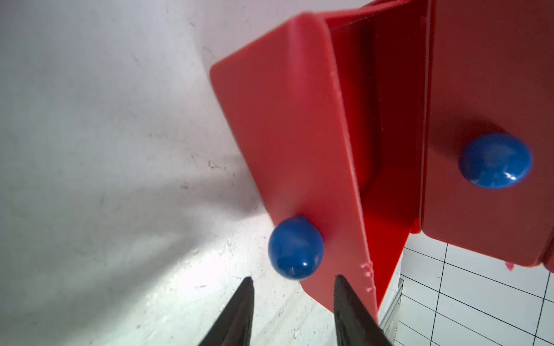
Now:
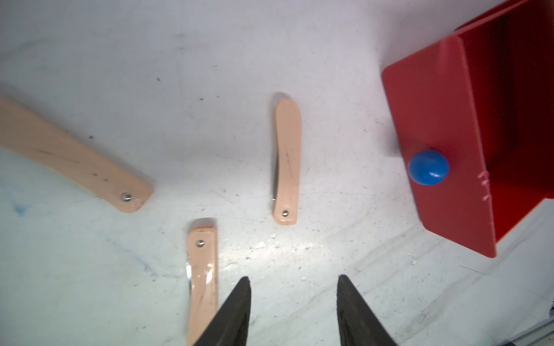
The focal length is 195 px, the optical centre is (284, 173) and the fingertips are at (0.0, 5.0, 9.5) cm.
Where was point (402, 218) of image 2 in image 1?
[276, 293]
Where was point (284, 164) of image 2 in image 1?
out of view
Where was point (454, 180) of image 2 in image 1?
[330, 260]
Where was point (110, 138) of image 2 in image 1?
out of view
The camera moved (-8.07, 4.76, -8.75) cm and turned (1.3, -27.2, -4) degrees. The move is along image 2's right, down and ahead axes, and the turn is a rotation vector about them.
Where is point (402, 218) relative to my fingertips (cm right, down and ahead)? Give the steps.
Match in image 1: (276, 293)
Lens distortion: small
Corrected for the turn = (276, 293) rotated by (-1.3, 27.2, 4) degrees = (365, 313)
Shift in y = 313 - 218 = 95 px
Pixels from centre = 313 - 173 = 140 px
Depth = (focal length · move down - pixels from centre · move ahead) / shift = (195 · 4.76 - 140 · (-8.75)) / 95 = (928.2 - (-1225)) / 95 = 2153.2 / 95 = 22.7 cm
Right of the camera ≈ 13.7 cm
Down from the camera ≈ 4.9 cm
Offset = (right, down, depth) - fingertips = (13.7, 4.9, 22.7) - (0.0, 5.0, 9.5) = (13.7, -0.1, 13.2) cm
Between the fingers? no
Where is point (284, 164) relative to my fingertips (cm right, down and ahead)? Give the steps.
Match in image 1: out of view, so can't triangulate
Depth ≈ 16.1 cm
Right of the camera = (x - centre x) · depth / focal length = (284 - 284) · 16.1 / 195 = 0.0 cm
Down from the camera = (y - centre y) · depth / focal length = (164 - 173) · 16.1 / 195 = -0.7 cm
Offset = (right, down, depth) - fingertips = (0.0, -0.7, 16.1) - (0.0, 5.0, 9.5) = (0.0, -5.7, 6.6) cm
Between the fingers? no
